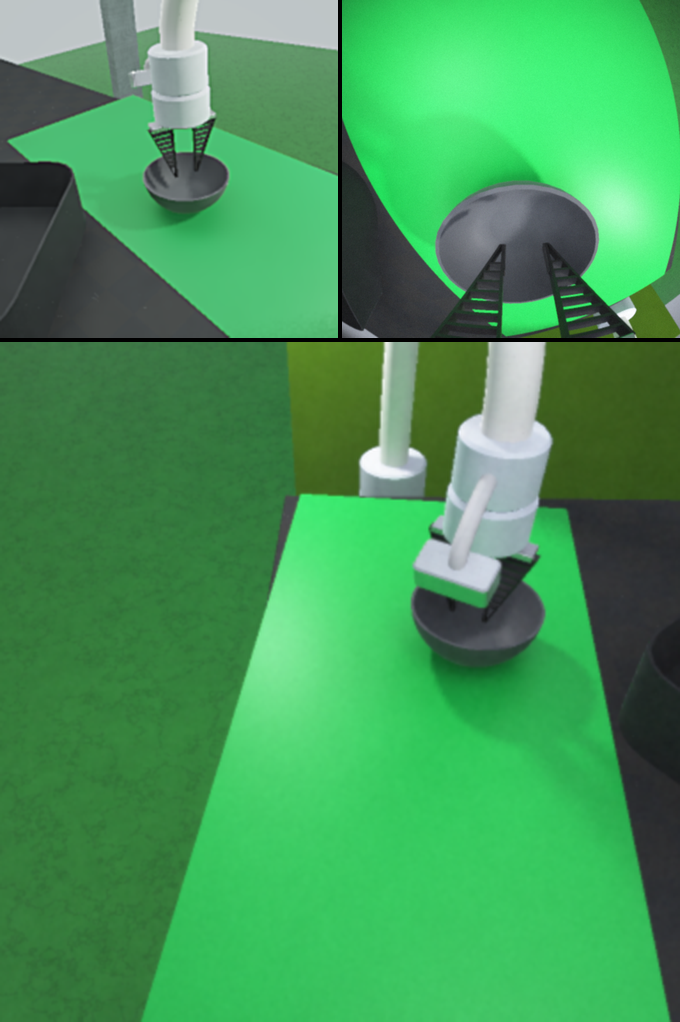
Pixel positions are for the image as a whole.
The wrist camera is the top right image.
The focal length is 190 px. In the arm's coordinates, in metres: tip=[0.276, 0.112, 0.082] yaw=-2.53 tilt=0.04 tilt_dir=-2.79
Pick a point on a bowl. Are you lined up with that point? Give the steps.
Bowl: at (520, 234)
Spot straight below the gripper: (520, 218)
Gap right in the picture ≈ 0.000 m
Gap up in the picture ≈ -0.019 m
Picture right, in the arm's axes = (cos(yaw), sin(yaw)) = (cos(-2.53), sin(-2.53)) = (-0.819, -0.574)
Picture up, in the arm's axes = (-sin(yaw), cos(yaw)) = (0.574, -0.819)
Move = gap right × picture right + gap up × picture up = 0.000 × (-0.819, -0.574) + (-0.019) × (0.574, -0.819) = (-0.011, 0.016) m
Target = tip + move = (0.276, 0.112) + (-0.011, 0.016) = (0.265, 0.128) m
Length of the move = √((-0.011)² + 0.016²) = 0.019 m
Lined up (within 0.02 m)? 0.019 < 0.02, so yes
